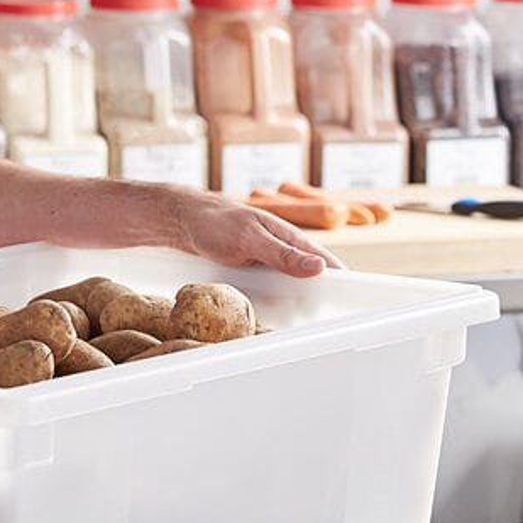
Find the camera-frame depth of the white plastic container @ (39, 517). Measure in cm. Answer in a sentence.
The white plastic container @ (39, 517) is at a depth of 244.7 centimeters.
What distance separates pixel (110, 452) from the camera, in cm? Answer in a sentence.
Pixel (110, 452) sits 247.6 centimeters from the camera.
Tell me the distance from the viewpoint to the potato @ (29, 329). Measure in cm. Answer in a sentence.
The depth of the potato @ (29, 329) is 261.0 centimeters.
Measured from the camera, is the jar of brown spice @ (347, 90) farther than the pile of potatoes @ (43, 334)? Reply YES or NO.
YES.
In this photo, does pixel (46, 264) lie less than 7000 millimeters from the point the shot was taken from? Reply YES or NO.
YES.
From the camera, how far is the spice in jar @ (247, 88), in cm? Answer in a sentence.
In camera coordinates, the spice in jar @ (247, 88) has a depth of 446.5 centimeters.
